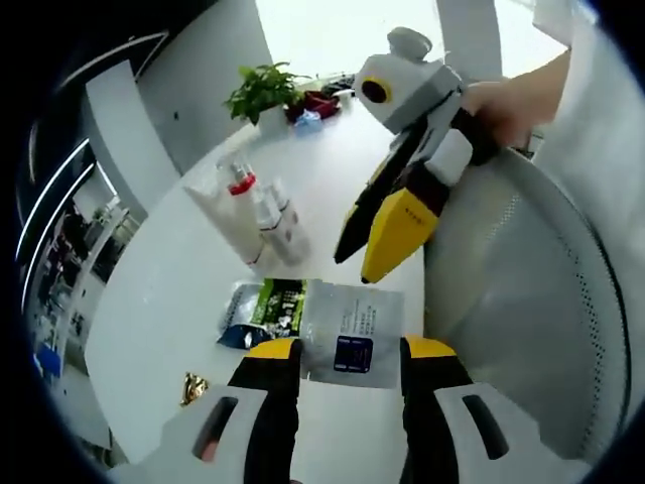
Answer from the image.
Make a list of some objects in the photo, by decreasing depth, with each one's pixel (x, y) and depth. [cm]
1. dark red cloth: [313, 101], 78.9 cm
2. green potted plant: [264, 93], 64.6 cm
3. green snack packet: [256, 314], 26.6 cm
4. white bottle with red band: [226, 201], 23.1 cm
5. gold foil wrapper: [195, 385], 20.6 cm

